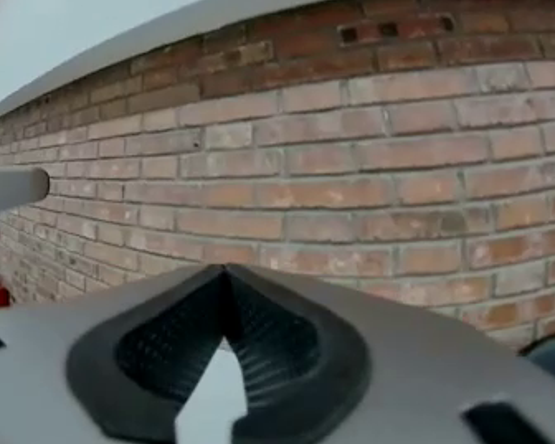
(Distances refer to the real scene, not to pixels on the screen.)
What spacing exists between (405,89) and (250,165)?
1.024 ft

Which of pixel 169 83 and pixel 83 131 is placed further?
pixel 83 131

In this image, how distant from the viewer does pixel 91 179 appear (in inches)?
22.99

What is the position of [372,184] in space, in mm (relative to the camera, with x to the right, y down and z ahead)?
(160, -58, 419)

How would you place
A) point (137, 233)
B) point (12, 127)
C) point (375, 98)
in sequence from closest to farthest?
point (375, 98), point (137, 233), point (12, 127)

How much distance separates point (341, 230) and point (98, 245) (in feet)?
2.034

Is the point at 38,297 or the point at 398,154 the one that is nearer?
the point at 398,154

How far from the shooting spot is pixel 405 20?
13.67 inches

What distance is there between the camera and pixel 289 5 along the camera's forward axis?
1.122 ft

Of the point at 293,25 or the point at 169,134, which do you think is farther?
the point at 169,134

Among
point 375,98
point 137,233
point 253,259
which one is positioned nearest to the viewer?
point 375,98

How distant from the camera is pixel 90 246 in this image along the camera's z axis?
614 millimetres

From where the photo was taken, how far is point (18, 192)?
0.103 meters

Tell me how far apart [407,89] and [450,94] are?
0.077 m

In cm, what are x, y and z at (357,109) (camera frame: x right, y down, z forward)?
(14.6, -18.5, 40.2)

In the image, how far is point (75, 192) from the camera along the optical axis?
2.005 ft

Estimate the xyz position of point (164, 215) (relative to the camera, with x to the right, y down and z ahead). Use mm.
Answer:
(-251, -5, 530)

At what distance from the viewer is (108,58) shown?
433 mm

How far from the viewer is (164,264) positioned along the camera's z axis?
546mm

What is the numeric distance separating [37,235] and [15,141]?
50.0 cm

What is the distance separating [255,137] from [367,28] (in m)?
0.301

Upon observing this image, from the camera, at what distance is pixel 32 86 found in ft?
1.575

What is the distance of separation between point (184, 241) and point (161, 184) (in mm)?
141
